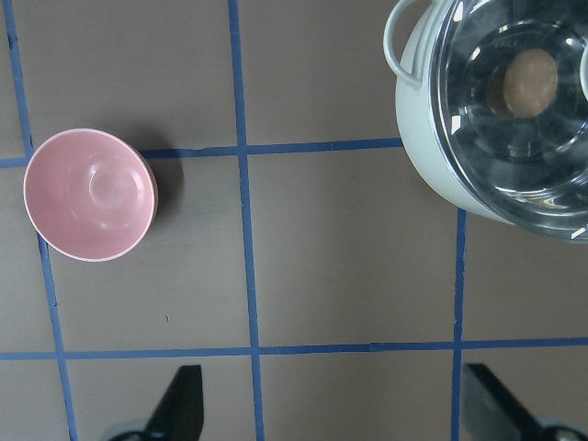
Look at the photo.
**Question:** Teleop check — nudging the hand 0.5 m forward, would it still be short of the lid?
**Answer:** no

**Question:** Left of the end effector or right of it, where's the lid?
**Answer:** right

